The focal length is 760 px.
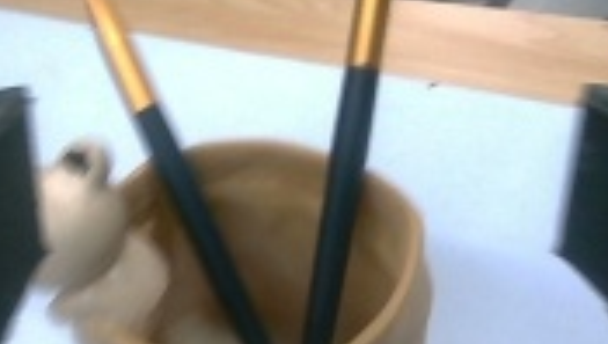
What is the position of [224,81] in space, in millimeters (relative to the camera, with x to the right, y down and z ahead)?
(-38, -42, 351)

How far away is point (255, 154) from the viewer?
7.23 inches

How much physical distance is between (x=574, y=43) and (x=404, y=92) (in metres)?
0.101

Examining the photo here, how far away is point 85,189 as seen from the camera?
0.458ft

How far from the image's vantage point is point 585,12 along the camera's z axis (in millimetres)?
1650

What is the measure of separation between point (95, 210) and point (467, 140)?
0.184 metres

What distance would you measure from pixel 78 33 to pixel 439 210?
0.801ft

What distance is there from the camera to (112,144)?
328mm

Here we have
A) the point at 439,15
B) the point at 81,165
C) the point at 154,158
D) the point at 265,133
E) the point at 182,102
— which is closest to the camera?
the point at 81,165

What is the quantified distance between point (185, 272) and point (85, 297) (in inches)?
1.91

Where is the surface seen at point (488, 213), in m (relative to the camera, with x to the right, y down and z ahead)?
(0.062, 0.014, 0.262)

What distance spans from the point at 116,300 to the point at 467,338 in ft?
0.385

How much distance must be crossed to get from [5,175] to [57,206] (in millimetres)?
55

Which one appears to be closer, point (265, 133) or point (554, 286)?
point (554, 286)

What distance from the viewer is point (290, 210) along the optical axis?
187 mm

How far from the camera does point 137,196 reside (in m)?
0.174

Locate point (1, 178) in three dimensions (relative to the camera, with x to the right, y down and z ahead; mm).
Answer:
(-35, 1, 84)

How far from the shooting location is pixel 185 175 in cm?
17.3

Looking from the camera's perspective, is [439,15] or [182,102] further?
[439,15]

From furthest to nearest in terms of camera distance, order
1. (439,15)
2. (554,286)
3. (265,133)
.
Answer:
(439,15)
(265,133)
(554,286)

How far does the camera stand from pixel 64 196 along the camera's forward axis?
0.455 ft

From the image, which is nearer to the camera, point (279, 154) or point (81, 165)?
point (81, 165)

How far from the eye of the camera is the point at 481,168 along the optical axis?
28.0 cm
